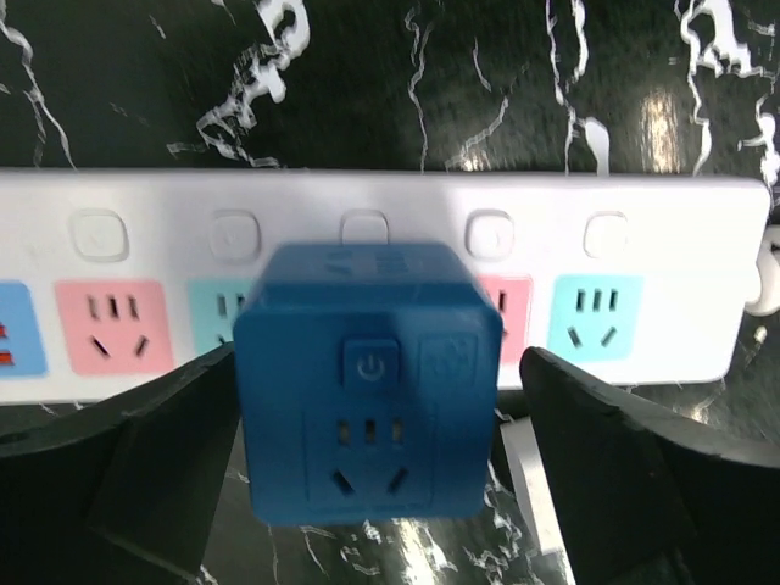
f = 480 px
(1) Considering only the blue cube adapter @ (372, 379) and the strip @ (367, 201), is the strip @ (367, 201) in the background or the foreground?
Solution: the background
(2) Pulled directly away from the camera, would the blue cube adapter @ (372, 379) lead the way ahead of the strip @ (367, 201)?
Solution: no
